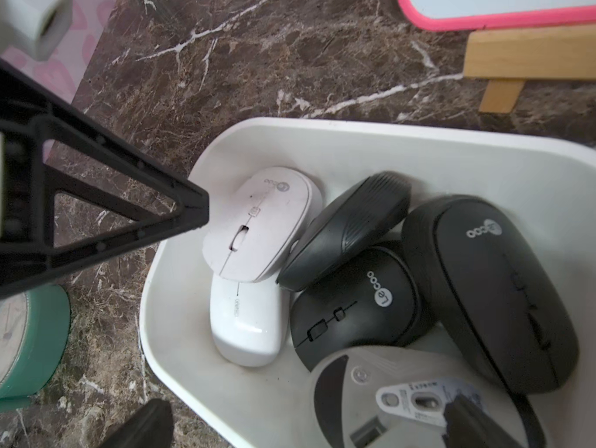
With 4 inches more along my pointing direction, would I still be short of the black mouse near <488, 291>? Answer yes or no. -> No
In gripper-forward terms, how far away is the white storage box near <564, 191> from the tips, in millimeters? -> Around 69 millimeters to go.
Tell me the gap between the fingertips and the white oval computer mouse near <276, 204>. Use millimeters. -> Approximately 130 millimeters.
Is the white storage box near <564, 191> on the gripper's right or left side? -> Right, judging by the image.
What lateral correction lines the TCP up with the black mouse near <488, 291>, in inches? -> 3.4 inches right, approximately.
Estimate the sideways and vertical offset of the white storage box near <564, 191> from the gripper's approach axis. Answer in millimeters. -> Move the gripper 118 millimeters right and 50 millimeters up.
